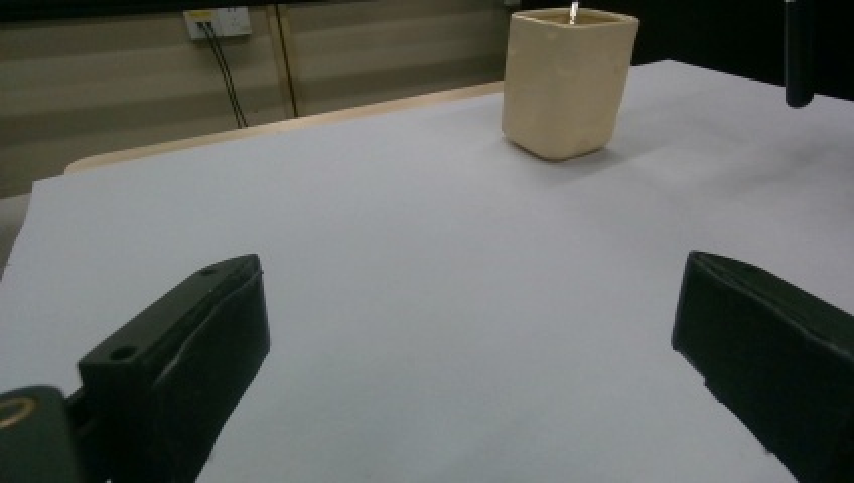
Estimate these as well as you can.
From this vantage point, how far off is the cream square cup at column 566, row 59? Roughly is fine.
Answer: Somewhere near 32 centimetres.
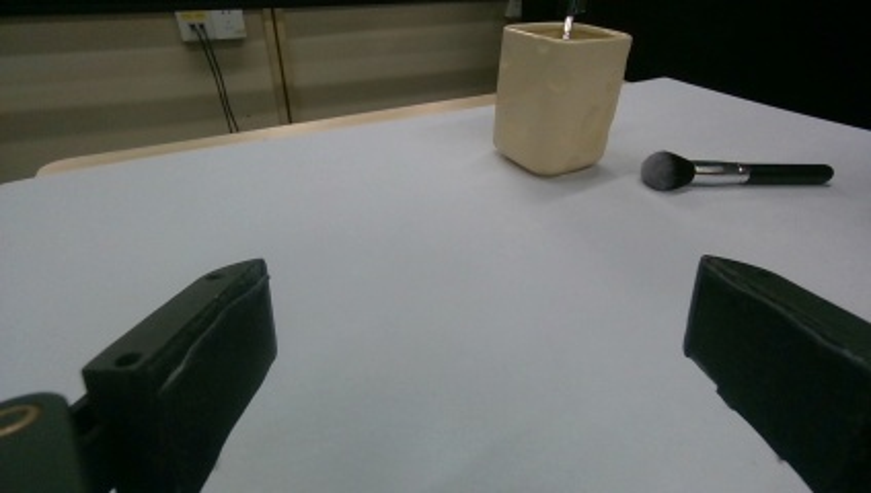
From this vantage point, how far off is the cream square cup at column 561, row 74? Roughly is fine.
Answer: Somewhere near 32 centimetres.
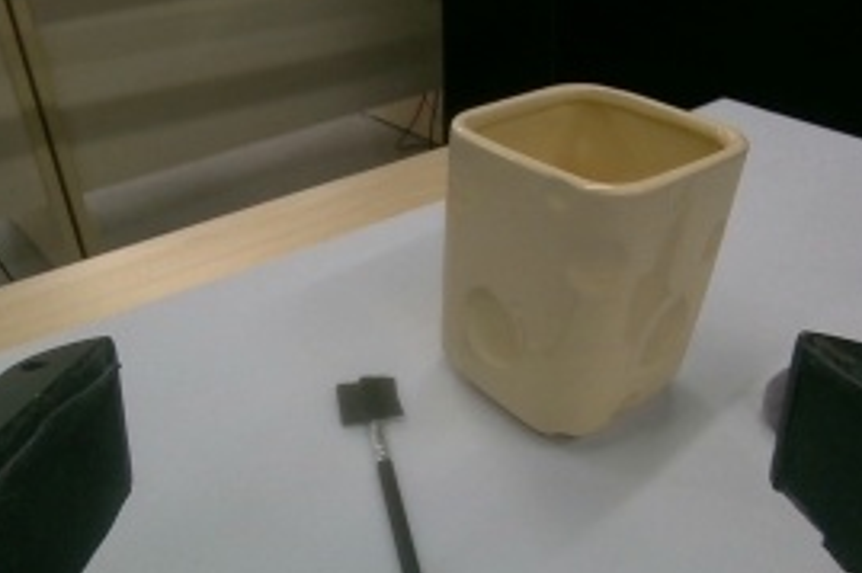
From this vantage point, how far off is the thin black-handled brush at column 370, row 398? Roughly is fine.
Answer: Somewhere near 28 centimetres.
